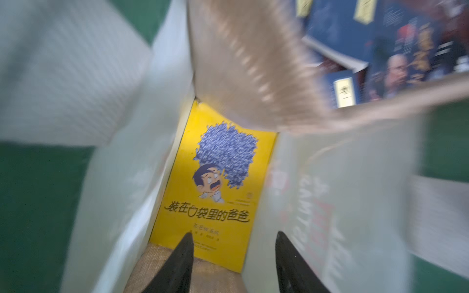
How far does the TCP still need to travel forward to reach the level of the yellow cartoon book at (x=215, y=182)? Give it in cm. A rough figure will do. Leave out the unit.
14
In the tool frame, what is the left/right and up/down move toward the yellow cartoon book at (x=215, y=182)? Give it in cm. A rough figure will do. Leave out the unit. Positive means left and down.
3, 8
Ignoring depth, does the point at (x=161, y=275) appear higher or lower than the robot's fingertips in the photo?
lower
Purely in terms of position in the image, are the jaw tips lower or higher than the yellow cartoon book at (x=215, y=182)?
lower
